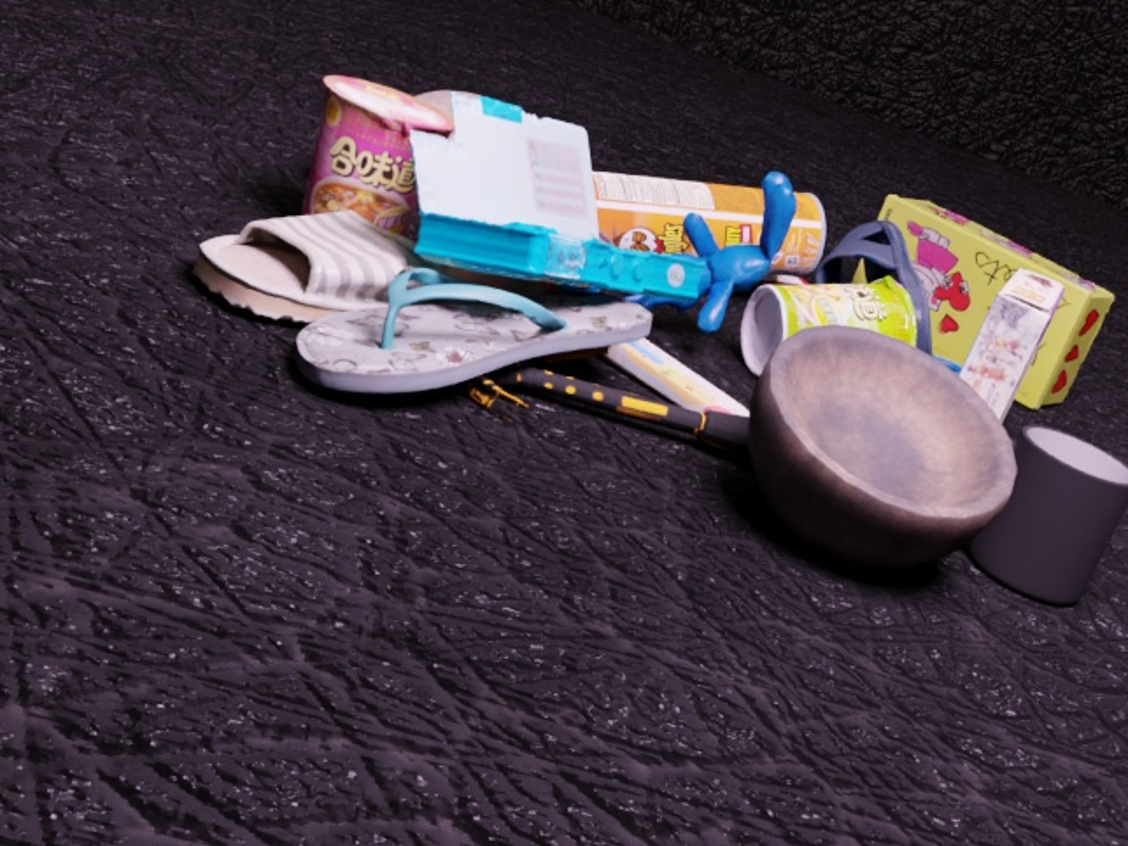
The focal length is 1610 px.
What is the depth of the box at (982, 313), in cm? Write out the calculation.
Edges: (877, 215), (1100, 329)
Real size across the view ~ 23.3 cm
Apparent size = sqrt((1100 - 877)**2 + (329 - 215)**2) = 250 px
Distance from the camera = focal length * real size / apparent size = 1610 * 23.3 / 250 = 150.1 cm
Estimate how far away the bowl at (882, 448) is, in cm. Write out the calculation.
Edges: (747, 448), (1013, 448)
Real size across the view ~ 15.9 cm
Apparent size = 1013 - 747 = 266 px
Distance from the camera = focal length * real size / apparent size = 1610 * 15.9 / 266 = 96.2 cm
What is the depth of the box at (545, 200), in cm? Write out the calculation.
Edges: (417, 213), (707, 265)
Real size across the view ~ 19.7 cm
Apparent size = sqrt((707 - 417)**2 + (265 - 213)**2) = 295 px
Distance from the camera = focal length * real size / apparent size = 1610 * 19.7 / 295 = 107.5 cm
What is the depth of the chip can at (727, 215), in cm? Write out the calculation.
Edges: (595, 209), (826, 236)
Real size across the view ~ 19.7 cm
Apparent size = sqrt((826 - 595)**2 + (236 - 209)**2) = 233 px
Distance from the camera = focal length * real size / apparent size = 1610 * 19.7 / 233 = 136.1 cm
